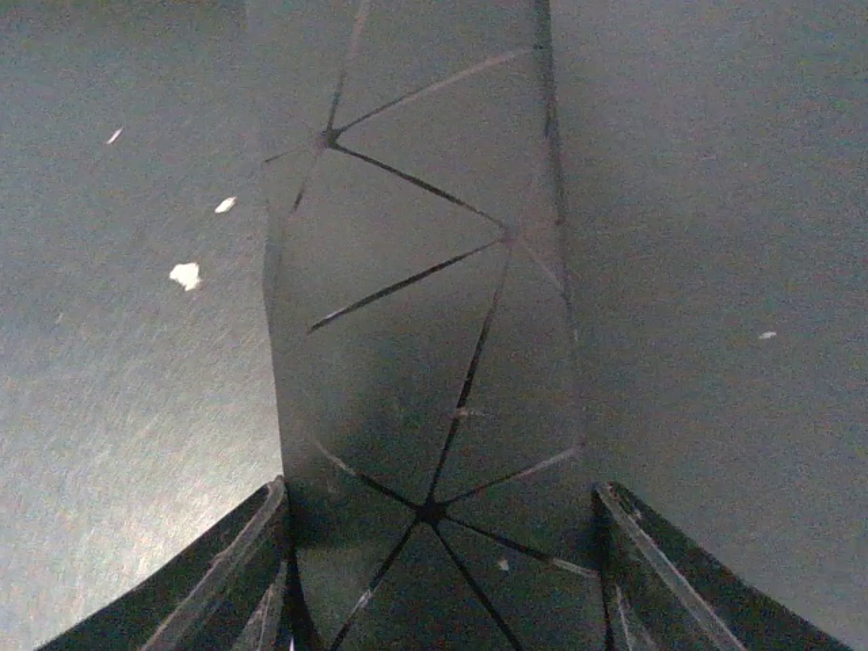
### From the tips of the fingers, how far forward along the approach axis is the small pale crumb at [185, 274]? No need to be exact. Answer in a sentence.
The fingertips would draw level with the small pale crumb at [185, 274] after a forward move of 4 cm.

### How far apart sideways are the gripper tips and the small pale crumb at [185, 274], and in what direction? No need to be exact. Answer in a sentence.
The side-to-side move that centers the gripper on the small pale crumb at [185, 274] is 6 cm left.

### The small pale crumb at [185, 274]: does the gripper go up or down in its camera picture to point straight at it? Answer in a sentence.
To point straight at the small pale crumb at [185, 274], the robot's hand shifts in its camera picture up.

